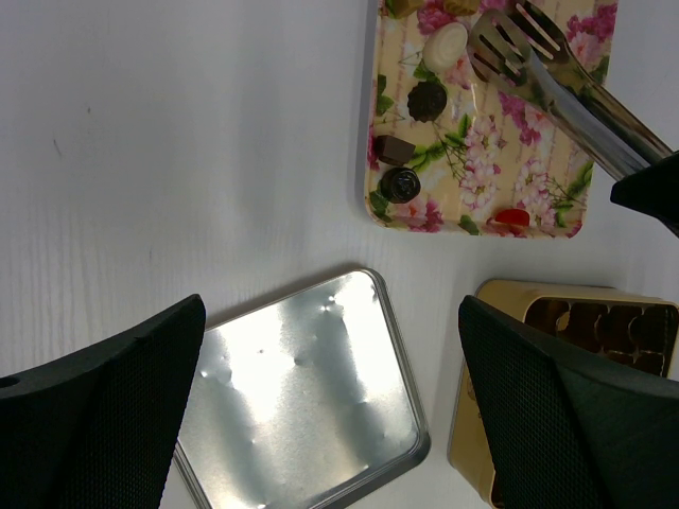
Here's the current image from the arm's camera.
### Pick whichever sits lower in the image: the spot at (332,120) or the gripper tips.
the gripper tips

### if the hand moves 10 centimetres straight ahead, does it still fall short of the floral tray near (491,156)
yes

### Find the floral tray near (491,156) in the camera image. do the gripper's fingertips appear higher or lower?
lower

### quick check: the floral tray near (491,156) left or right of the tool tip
right

